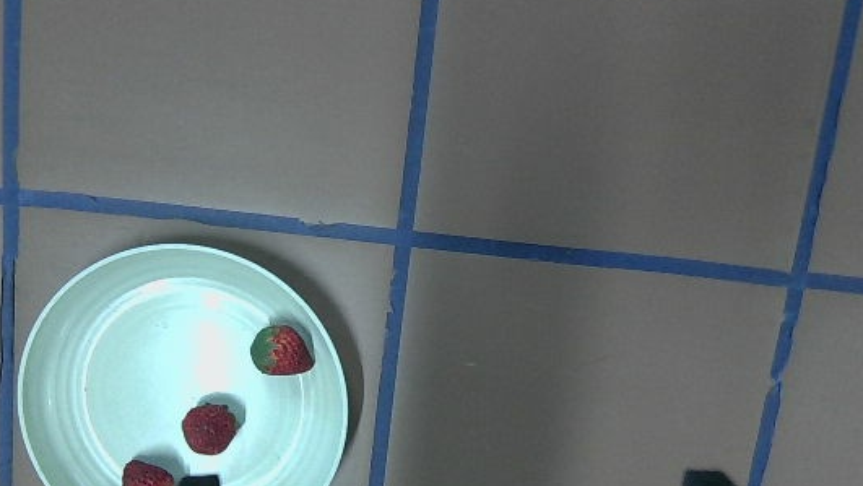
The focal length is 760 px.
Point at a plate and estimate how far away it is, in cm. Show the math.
Location: (122, 379)
Edge pixels: (19, 387), (348, 412)
Apparent span = √((348 − 19)² + (412 − 387)²) = 330 px
Physical span ≈ 19.8 cm
Depth = focal length × physical span / apparent span = 760 × 19.8 / 330 = 45.6 cm
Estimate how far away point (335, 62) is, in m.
0.44
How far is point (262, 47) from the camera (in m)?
0.44
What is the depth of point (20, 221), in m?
0.46
